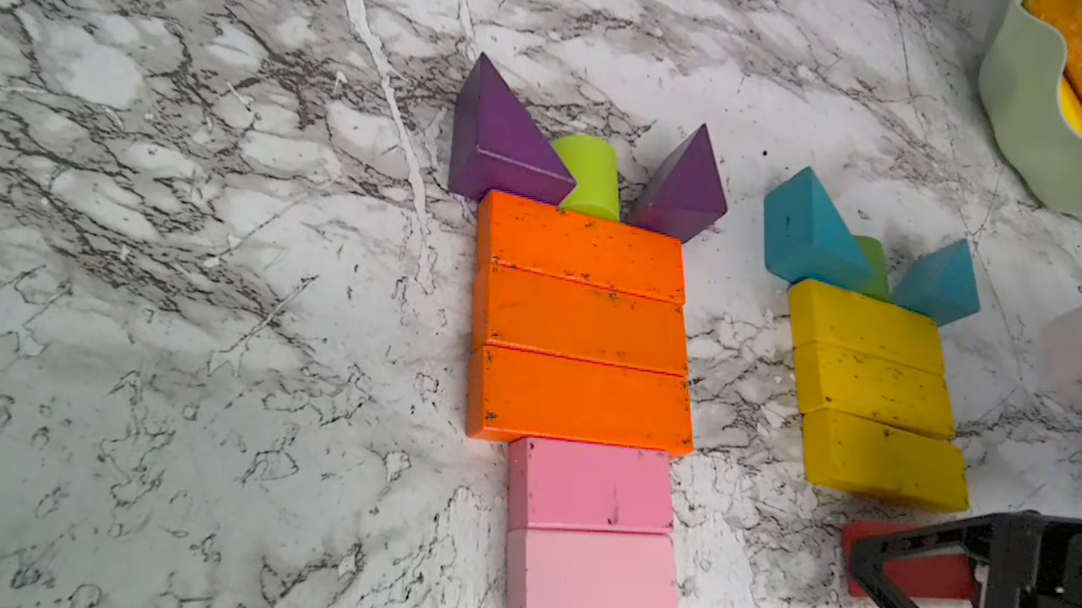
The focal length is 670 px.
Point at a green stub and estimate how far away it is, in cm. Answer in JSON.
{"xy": [587, 155], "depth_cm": 27.1}
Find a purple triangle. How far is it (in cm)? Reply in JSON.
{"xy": [500, 147], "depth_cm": 24.0}
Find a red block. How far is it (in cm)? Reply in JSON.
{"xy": [927, 576], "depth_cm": 24.4}
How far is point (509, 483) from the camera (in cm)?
23.4
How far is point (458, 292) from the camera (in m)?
0.249
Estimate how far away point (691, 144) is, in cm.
28.2
